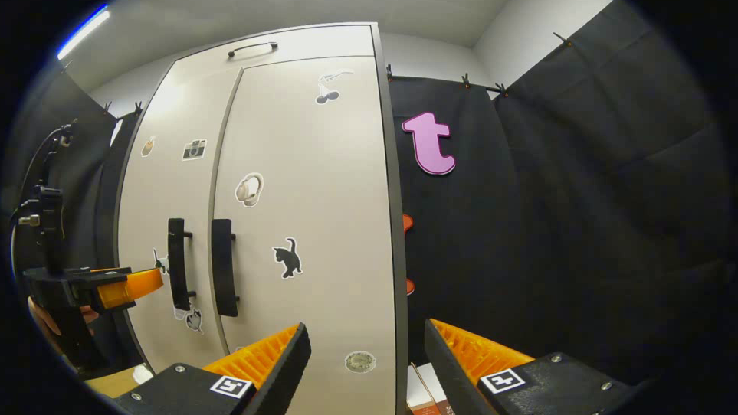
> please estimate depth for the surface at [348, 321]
The depth is 28.2 cm.
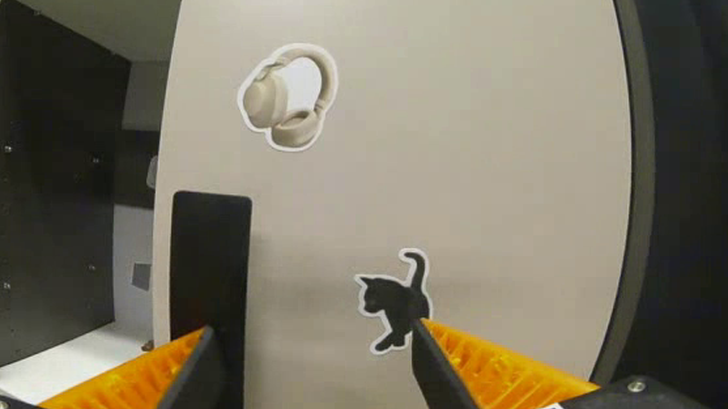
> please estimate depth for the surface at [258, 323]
The depth is 20.0 cm.
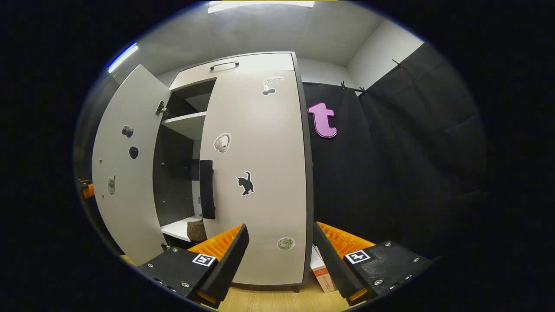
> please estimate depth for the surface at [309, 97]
The depth is 86.4 cm.
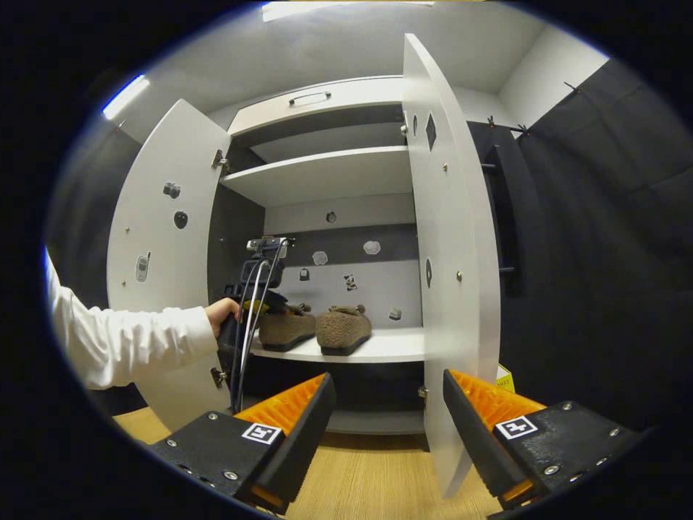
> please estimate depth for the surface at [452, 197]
The depth is 15.8 cm.
